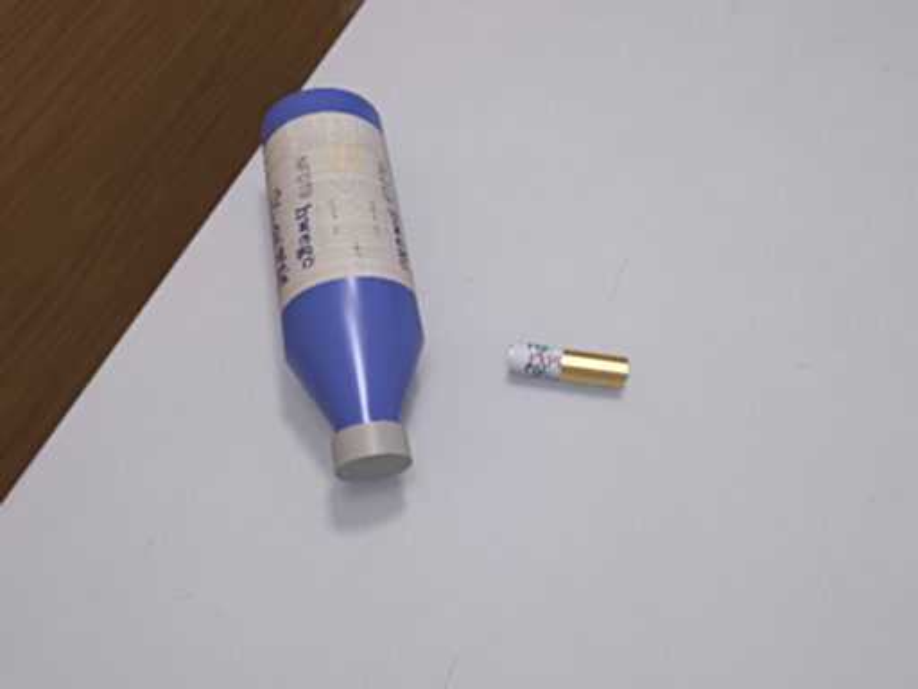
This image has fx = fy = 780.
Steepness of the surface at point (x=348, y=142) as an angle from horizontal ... 26 deg
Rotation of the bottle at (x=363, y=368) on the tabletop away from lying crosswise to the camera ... 79 deg
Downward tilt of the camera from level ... 63 deg
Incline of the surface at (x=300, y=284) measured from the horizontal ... 34 deg
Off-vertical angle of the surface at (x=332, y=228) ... 90 deg
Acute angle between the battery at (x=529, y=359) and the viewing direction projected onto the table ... 78 deg
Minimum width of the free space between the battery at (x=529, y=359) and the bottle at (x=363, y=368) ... 0.038 metres
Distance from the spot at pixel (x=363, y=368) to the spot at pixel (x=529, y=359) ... 0.077 metres
